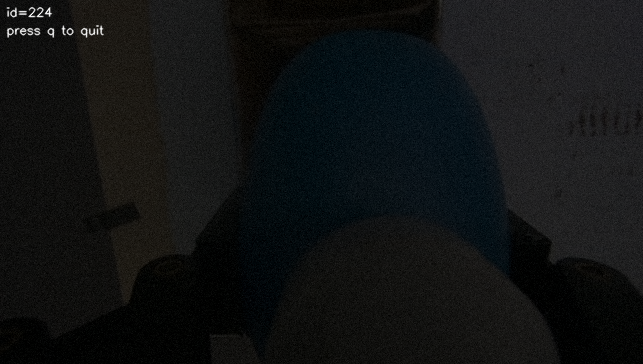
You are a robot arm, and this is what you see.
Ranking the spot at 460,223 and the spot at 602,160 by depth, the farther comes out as the spot at 602,160.
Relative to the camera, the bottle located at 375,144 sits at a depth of three inches.
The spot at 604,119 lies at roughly thirteen inches from the camera.
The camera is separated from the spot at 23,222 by forty-two inches.
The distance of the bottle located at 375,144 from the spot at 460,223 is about one inch.
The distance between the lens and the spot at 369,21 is seven inches.
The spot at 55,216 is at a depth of forty-two inches.
